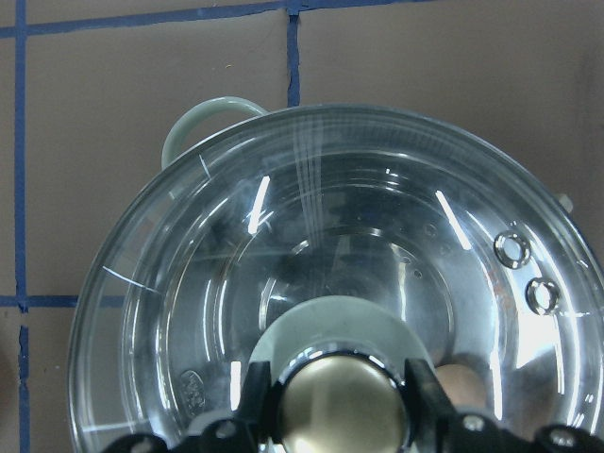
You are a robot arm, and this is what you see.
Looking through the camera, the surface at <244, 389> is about 132 millimetres away.
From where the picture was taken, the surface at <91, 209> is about 375 millimetres away.
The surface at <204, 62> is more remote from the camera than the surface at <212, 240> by 113 millimetres.
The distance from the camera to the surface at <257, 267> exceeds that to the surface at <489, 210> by 59 millimetres.
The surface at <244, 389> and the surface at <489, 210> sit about 155 millimetres from each other.
